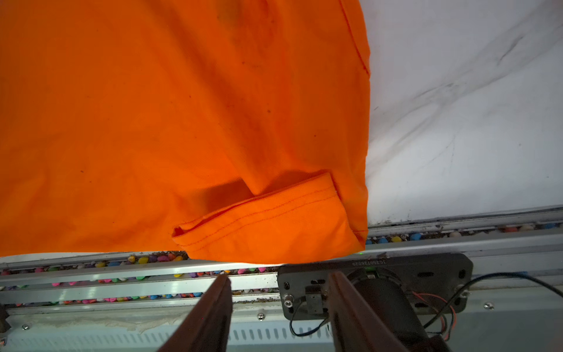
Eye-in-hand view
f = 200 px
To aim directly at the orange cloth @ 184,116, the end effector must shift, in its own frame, up.
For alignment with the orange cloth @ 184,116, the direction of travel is left.
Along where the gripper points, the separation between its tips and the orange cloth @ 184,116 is 11.4 centimetres.
